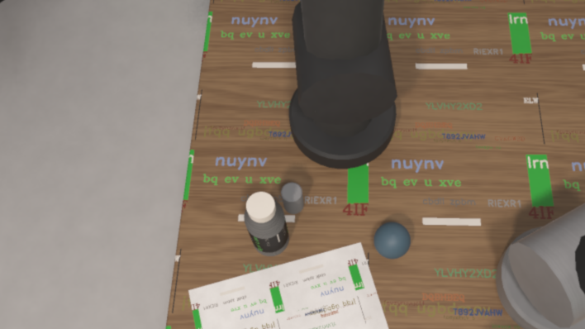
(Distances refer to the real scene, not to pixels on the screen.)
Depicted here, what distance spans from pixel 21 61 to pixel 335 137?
1.319 metres

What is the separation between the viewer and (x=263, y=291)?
718 mm

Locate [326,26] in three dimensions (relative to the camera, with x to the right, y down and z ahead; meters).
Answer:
(0.032, -0.128, 0.567)

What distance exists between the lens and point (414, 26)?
2.839 ft

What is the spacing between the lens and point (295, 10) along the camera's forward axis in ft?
2.216

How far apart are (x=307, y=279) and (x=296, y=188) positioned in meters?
0.108

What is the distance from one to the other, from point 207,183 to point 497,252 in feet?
1.193

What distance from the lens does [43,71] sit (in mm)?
1742

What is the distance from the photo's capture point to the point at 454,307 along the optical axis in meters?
0.695

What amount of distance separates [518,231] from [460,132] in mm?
146

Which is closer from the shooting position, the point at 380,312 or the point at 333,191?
the point at 380,312

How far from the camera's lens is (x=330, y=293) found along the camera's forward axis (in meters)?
0.712

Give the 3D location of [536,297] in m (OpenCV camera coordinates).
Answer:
(0.248, 0.135, 0.618)

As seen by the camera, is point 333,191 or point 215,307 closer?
point 215,307

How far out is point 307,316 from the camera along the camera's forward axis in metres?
0.702

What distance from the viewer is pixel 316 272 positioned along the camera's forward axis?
0.723m
